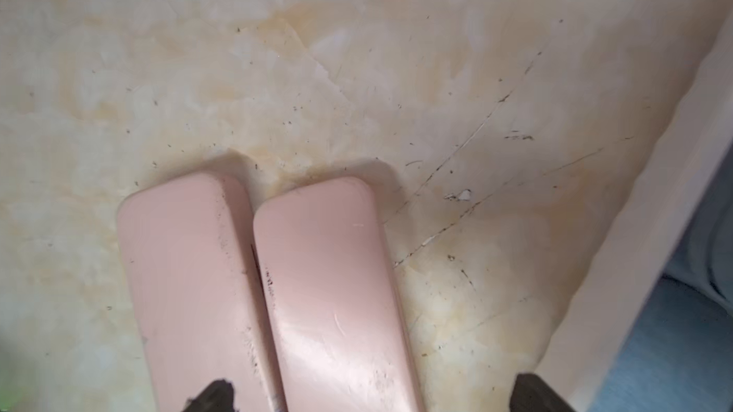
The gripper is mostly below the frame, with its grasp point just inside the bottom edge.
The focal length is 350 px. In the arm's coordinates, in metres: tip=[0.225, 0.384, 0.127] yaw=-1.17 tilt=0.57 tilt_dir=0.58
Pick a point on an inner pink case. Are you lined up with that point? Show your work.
Inner pink case: pixel (343, 345)
Going straight down, the gripper lands at: (389, 332)
Offset right in the image: about -0.024 m
Offset up in the image: about -0.007 m
Image right, in the arm's axes = (cos(yaw), sin(yaw)) = (cos(-1.17), sin(-1.17)) = (0.390, -0.921)
Image up, in the arm's axes = (-sin(yaw), cos(yaw)) = (0.921, 0.390)
Move = offset right * image right + offset up * image up = -0.024 * (0.390, -0.921) + (-0.007) * (0.921, 0.390) = (-0.016, 0.019) m
Target = tip + move = (0.225, 0.384) + (-0.016, 0.019) = (0.209, 0.403) m
Distance to move = sqrt((-0.016)^2 + 0.019^2) = 0.025 m
Lined up (within 0.02 m)? 0.025 >= 0.02, so no
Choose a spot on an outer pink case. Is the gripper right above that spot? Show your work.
Outer pink case: pixel (191, 312)
Going straight down, the gripper lands at: (389, 332)
Offset right in the image: about -0.108 m
Offset up in the image: about 0.007 m
Image right, in the arm's axes = (cos(yaw), sin(yaw)) = (cos(-1.17), sin(-1.17)) = (0.390, -0.921)
Image up, in the arm's axes = (-sin(yaw), cos(yaw)) = (0.921, 0.390)
Move = offset right * image right + offset up * image up = -0.108 * (0.390, -0.921) + 0.007 * (0.921, 0.390) = (-0.036, 0.102) m
Target = tip + move = (0.225, 0.384) + (-0.036, 0.102) = (0.189, 0.486) m
Distance to move = sqrt((-0.036)^2 + 0.102^2) = 0.108 m
Lined up (within 0.02 m)? 0.108 >= 0.02, so no
